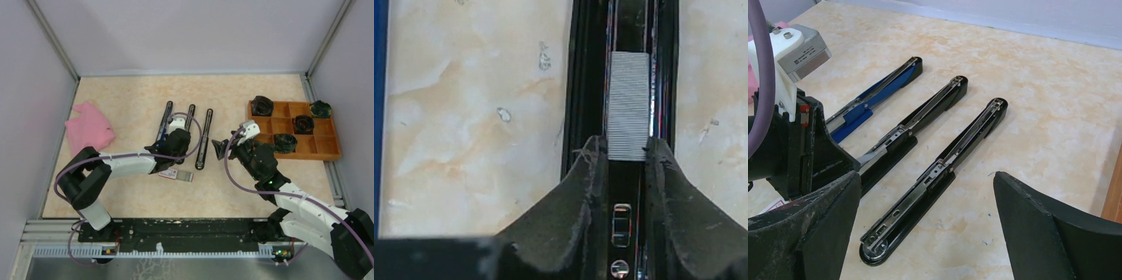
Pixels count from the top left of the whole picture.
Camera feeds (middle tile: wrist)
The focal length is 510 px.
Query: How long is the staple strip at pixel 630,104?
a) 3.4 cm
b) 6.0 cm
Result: a
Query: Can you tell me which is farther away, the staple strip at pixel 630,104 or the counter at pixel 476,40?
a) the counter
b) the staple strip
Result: a
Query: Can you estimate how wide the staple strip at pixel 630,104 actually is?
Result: 1.3 cm
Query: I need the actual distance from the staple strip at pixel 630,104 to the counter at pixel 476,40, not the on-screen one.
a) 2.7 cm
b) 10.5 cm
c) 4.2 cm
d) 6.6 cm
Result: d
